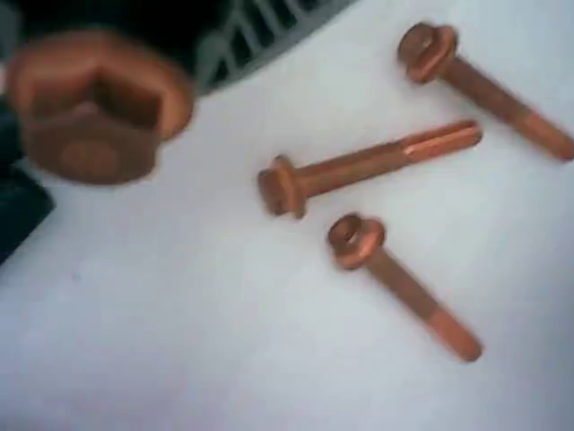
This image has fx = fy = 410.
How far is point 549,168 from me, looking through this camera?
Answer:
Approximately 256 mm
